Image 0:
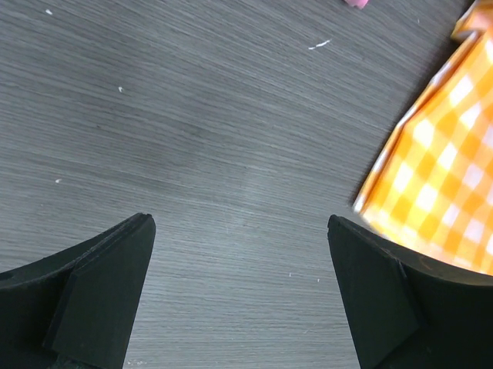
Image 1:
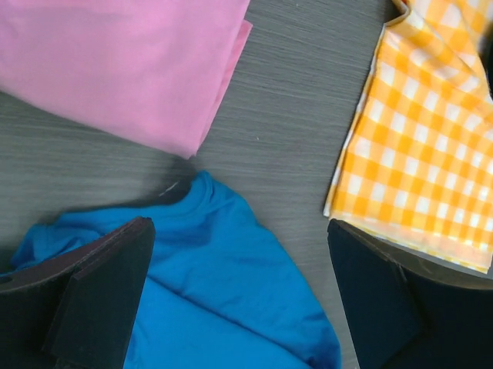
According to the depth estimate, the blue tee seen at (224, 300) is 34.3 cm from the camera.
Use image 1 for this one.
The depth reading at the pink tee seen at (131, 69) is 24.1 cm.
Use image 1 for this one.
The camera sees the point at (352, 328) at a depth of 11.7 cm.
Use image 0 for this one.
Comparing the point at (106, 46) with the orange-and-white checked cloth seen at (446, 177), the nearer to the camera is the point at (106, 46).
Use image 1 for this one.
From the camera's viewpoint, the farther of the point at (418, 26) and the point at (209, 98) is the point at (418, 26).
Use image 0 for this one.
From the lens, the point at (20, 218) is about 19.1 cm away.
